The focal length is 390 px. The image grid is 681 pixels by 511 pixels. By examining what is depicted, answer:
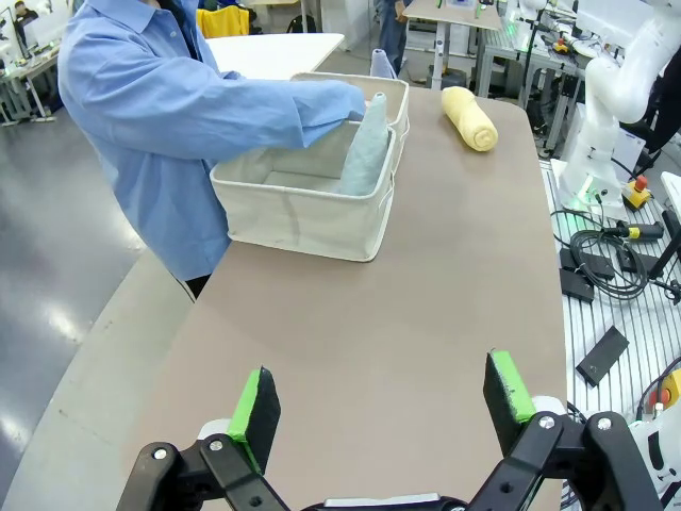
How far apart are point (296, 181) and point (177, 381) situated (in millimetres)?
468

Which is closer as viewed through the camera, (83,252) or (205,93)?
(205,93)

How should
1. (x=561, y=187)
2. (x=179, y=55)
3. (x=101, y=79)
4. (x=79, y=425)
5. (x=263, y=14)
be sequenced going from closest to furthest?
(x=101, y=79) → (x=179, y=55) → (x=561, y=187) → (x=79, y=425) → (x=263, y=14)

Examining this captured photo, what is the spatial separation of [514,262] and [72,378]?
178.6 centimetres

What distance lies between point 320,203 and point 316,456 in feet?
1.161

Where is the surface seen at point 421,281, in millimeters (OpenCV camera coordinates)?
(136, 35, 619)

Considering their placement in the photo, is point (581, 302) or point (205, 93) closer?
point (205, 93)

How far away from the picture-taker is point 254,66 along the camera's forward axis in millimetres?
1321

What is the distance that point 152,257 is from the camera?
1866 mm

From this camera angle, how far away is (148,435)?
456 mm

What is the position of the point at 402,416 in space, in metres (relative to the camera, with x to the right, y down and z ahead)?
(0.085, 0.207, 0.477)

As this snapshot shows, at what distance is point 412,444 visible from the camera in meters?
0.451

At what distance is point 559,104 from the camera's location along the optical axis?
2182 mm

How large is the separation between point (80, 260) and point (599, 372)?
2.389 m

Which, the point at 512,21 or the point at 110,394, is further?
the point at 512,21

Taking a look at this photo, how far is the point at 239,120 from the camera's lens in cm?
51.2

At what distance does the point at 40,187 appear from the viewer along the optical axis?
7.902ft

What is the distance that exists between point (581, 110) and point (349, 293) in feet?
6.945

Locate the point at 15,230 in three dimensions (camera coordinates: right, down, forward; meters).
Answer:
(-2.372, -0.217, 2.115)

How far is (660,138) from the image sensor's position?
1.844m

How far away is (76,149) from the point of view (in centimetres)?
272.7

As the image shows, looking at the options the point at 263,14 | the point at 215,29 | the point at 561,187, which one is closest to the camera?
the point at 561,187

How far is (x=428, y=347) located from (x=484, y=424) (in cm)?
14.0
